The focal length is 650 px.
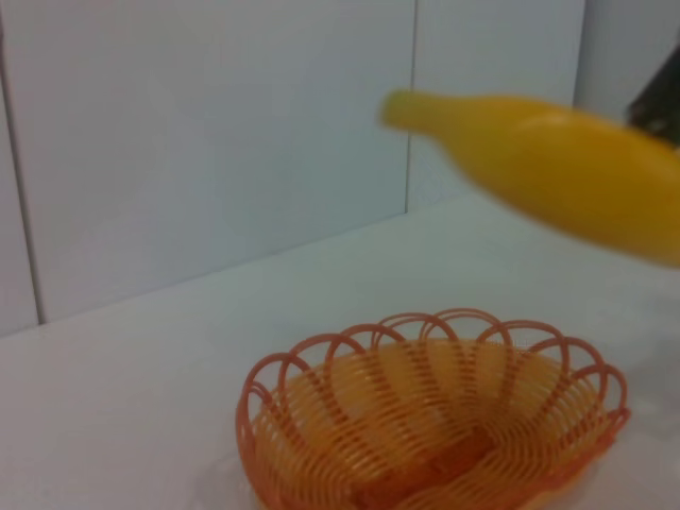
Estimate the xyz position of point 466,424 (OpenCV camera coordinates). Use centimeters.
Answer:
(6.4, 7.9, 30.9)

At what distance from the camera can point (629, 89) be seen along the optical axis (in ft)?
2.812

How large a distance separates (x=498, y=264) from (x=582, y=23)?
1.584ft

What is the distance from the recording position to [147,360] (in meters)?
0.387

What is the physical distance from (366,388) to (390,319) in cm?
11.3

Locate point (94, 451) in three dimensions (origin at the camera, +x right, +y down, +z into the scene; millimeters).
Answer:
(-112, 90, 306)

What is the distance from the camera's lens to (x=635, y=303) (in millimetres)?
474

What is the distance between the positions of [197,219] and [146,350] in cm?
12.8

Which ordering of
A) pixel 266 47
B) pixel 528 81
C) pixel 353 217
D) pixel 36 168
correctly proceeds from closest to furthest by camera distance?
pixel 36 168, pixel 266 47, pixel 353 217, pixel 528 81

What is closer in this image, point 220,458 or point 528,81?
point 220,458

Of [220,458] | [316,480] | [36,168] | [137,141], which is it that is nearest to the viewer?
[316,480]

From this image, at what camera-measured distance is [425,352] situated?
12.79 inches

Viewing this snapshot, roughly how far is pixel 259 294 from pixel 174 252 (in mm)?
72

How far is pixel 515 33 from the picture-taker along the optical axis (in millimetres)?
749

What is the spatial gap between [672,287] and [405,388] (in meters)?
0.297

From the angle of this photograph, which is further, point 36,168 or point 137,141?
point 137,141

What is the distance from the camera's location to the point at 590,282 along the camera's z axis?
512 millimetres

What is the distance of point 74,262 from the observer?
43.3cm

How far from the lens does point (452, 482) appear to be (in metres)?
0.277

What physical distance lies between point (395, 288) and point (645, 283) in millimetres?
198

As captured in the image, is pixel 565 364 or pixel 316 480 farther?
pixel 565 364

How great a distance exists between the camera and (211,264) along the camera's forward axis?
0.516 m

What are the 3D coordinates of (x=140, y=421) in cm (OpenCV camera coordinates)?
(-9.7, 8.2, 32.8)
